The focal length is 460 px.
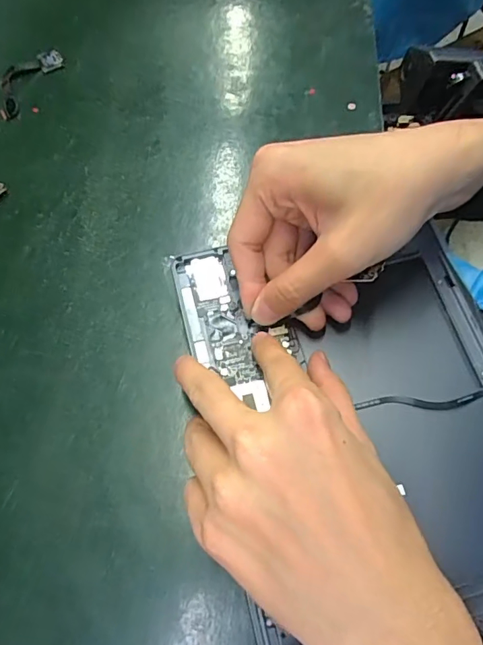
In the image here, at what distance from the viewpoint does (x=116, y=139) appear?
14.64 inches

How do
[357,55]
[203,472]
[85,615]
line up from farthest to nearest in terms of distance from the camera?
[357,55]
[85,615]
[203,472]

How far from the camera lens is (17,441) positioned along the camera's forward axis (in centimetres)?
27.3

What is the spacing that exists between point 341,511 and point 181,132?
0.313 m

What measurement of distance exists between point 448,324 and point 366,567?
16.8 centimetres

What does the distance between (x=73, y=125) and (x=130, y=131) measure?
0.046m

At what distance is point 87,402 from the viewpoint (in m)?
0.281

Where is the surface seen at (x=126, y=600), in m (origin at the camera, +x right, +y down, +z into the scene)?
(-0.060, 0.145, 0.235)

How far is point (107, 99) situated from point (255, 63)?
0.428ft

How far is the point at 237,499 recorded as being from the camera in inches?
6.89

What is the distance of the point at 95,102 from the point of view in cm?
38.9

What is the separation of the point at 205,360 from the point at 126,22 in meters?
0.343

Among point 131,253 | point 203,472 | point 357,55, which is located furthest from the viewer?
point 357,55

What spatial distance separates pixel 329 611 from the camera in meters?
0.159

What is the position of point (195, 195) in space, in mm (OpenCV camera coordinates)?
(-34, -95, 351)

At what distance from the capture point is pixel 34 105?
38.7 centimetres

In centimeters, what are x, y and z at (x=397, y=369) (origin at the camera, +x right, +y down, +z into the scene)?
(9.2, 2.8, 27.1)

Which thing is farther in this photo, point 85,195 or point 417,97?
point 85,195

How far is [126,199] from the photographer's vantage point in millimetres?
348

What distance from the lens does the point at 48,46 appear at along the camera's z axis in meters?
0.413

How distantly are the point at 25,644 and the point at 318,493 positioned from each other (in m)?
0.181

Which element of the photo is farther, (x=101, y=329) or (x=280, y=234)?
(x=101, y=329)

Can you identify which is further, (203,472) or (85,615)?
(85,615)
